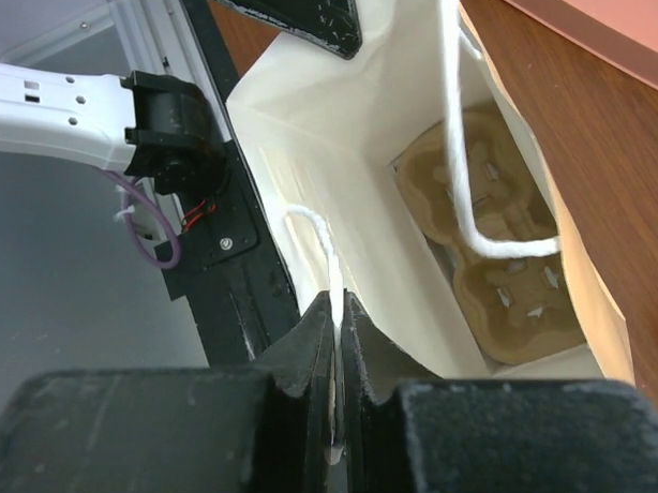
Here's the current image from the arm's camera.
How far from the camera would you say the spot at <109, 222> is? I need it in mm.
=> ~498 millimeters
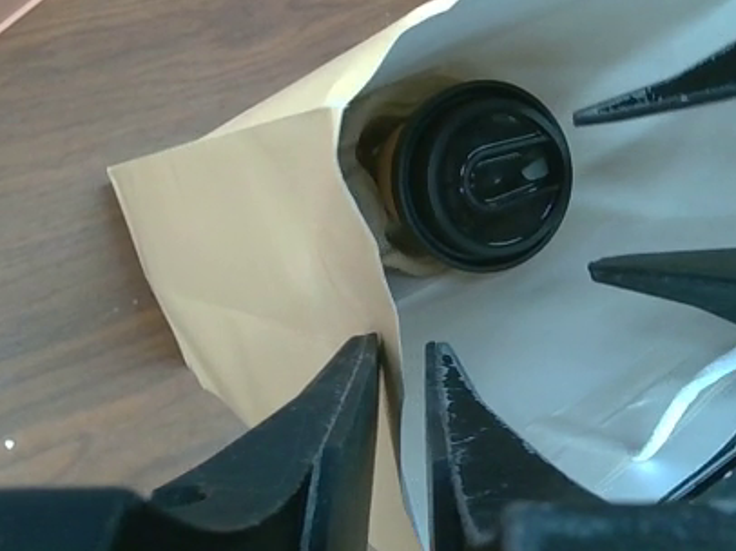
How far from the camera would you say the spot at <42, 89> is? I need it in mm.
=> ~375 millimeters
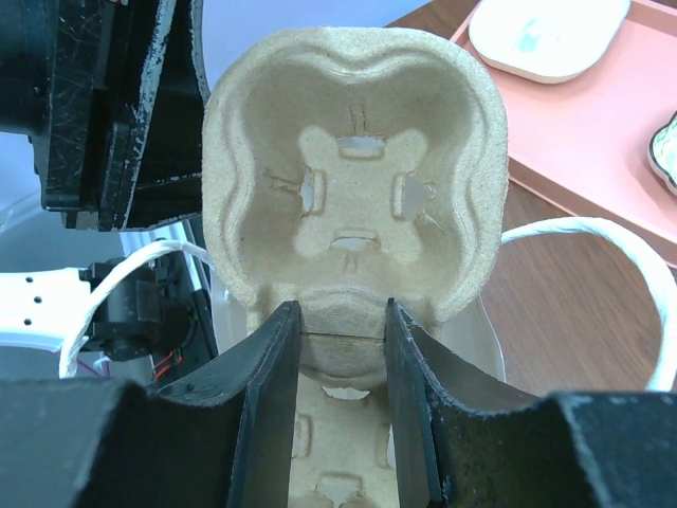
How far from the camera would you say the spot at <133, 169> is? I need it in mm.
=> ~148 millimeters
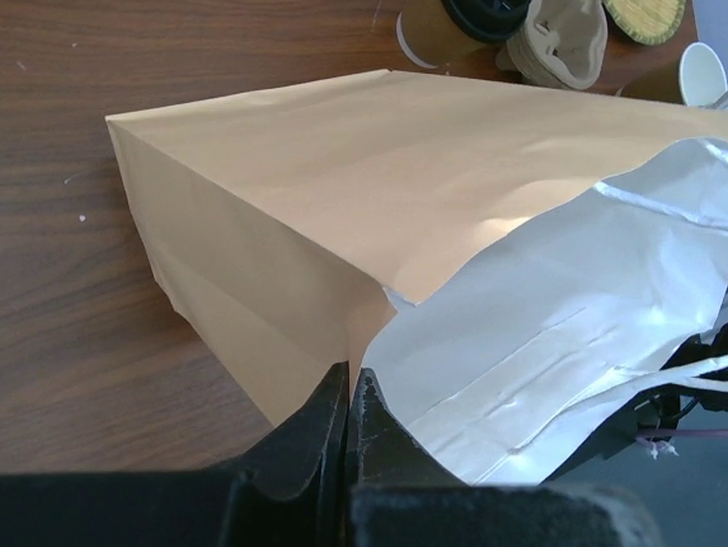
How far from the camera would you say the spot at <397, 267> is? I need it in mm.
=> ~129 millimeters
